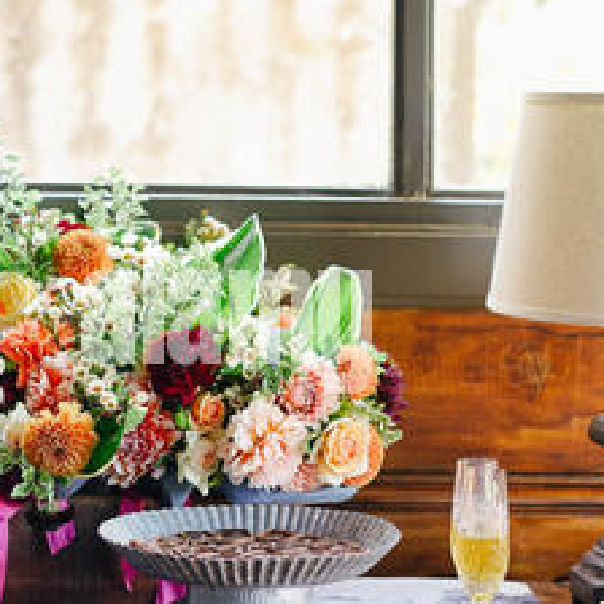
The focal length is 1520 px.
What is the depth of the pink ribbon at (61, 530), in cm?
167.1
